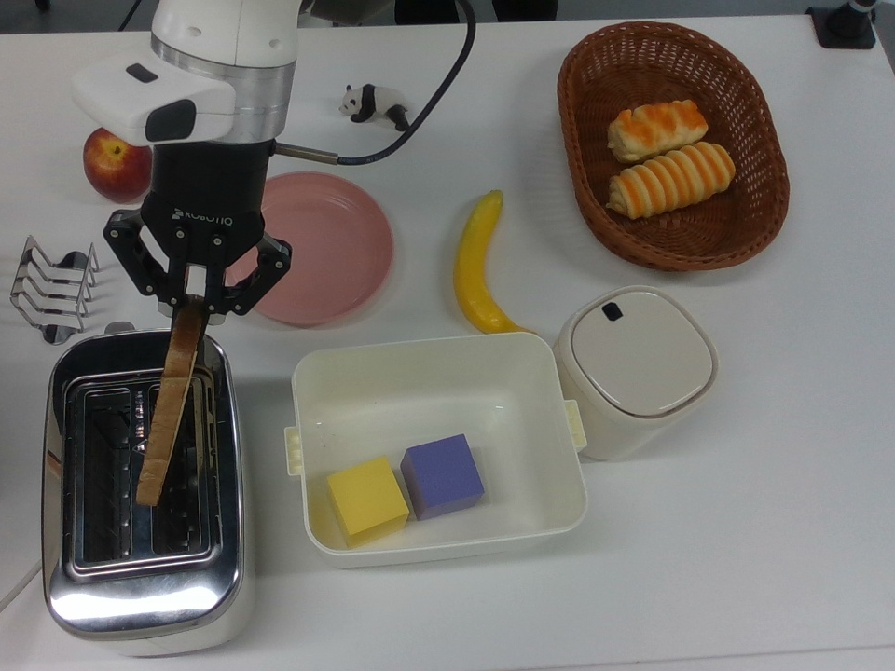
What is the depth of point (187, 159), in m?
0.51
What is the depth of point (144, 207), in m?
0.56
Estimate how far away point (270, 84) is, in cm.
48.7
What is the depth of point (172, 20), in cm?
46.7
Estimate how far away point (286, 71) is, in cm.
49.3
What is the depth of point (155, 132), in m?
0.46
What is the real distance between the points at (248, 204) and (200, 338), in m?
0.12
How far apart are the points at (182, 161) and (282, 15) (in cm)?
10.6
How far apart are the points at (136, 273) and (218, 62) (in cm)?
17.6
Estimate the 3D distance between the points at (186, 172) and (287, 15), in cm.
11.2
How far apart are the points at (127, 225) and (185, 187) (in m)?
0.07
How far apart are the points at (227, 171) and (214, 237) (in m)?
0.06
